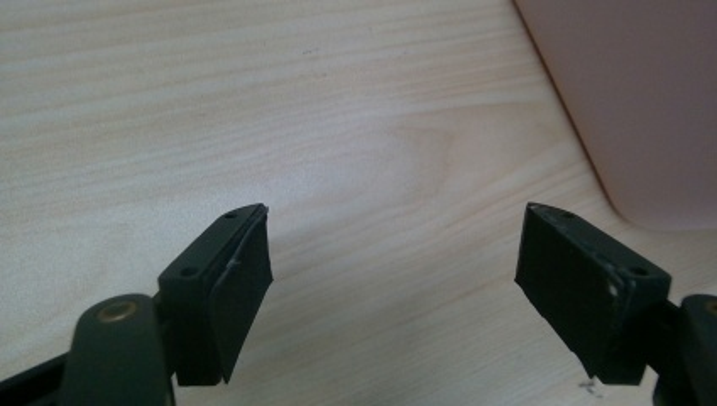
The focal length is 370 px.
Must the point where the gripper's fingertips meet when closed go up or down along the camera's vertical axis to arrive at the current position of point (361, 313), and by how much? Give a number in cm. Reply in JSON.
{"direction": "down", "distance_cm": 3.3}

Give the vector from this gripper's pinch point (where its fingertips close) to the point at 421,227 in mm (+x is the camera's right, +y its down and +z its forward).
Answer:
(15, 2, 31)

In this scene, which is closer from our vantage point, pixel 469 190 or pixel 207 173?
pixel 207 173

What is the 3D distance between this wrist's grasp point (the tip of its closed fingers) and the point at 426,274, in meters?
0.039

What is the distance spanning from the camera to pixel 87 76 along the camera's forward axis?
125 mm

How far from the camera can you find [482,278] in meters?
0.148

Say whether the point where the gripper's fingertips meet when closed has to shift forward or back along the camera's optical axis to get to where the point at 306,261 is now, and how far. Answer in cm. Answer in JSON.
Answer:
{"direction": "forward", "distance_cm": 2.0}

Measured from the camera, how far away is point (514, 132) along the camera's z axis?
0.531 ft

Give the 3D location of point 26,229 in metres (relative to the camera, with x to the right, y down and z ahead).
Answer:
(-0.105, 0.008, 0.115)

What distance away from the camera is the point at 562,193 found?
16.3 centimetres

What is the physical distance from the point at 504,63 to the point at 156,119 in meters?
0.147

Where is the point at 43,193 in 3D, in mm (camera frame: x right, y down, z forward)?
(-102, -3, 117)

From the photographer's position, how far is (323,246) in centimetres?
13.5

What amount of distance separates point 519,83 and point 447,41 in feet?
0.127

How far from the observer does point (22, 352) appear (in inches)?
4.36

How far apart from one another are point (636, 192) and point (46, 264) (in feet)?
0.719

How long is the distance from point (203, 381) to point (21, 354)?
0.084m

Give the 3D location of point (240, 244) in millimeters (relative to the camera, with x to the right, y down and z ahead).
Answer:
(-26, 9, 81)

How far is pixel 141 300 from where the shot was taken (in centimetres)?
6.6

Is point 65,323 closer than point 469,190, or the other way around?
point 65,323

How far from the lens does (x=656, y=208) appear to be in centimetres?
14.8

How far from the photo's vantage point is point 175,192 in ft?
0.416

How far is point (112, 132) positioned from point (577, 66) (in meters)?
0.184
